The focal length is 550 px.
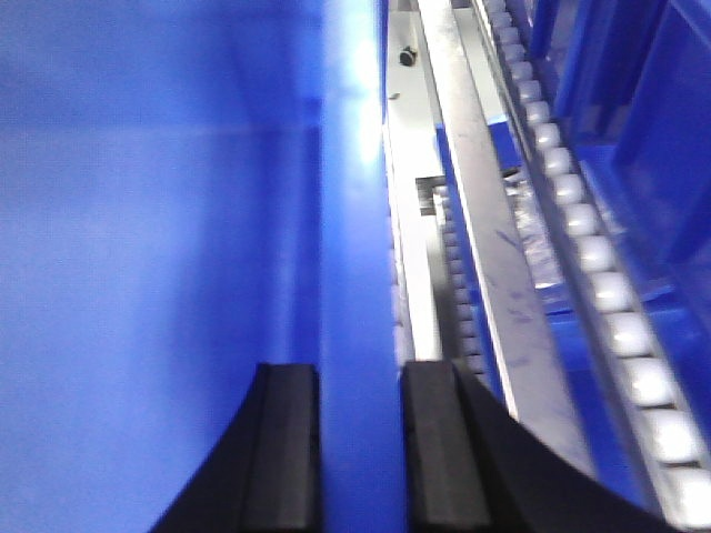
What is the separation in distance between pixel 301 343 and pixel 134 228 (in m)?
0.112

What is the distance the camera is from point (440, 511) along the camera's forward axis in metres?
0.076

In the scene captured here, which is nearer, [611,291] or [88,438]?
[88,438]

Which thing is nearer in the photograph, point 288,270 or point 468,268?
point 288,270

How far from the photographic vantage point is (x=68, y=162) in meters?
0.317

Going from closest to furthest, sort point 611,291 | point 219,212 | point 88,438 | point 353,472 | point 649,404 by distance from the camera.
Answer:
point 353,472, point 88,438, point 219,212, point 649,404, point 611,291

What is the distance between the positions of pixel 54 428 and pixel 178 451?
0.063 meters

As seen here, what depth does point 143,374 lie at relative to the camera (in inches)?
10.64

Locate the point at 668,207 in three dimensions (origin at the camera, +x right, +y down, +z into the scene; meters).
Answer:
(0.213, -0.028, 0.378)

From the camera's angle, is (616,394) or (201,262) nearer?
(201,262)

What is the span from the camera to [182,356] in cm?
27.3

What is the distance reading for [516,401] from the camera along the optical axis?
324 millimetres

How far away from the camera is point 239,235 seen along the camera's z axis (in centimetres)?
30.2

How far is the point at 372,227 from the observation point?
0.144m

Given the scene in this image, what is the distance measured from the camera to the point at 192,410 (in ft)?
0.863

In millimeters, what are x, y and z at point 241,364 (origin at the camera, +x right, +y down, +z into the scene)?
(-56, 58, 275)

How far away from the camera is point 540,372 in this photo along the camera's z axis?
33.3 cm

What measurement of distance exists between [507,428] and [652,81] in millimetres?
367

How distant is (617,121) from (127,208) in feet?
1.259

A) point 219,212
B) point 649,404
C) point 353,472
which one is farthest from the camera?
point 649,404

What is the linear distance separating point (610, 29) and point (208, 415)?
1.252 ft

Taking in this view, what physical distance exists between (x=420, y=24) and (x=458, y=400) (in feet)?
1.799

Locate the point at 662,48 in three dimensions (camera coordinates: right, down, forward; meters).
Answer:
(0.198, -0.129, 0.357)
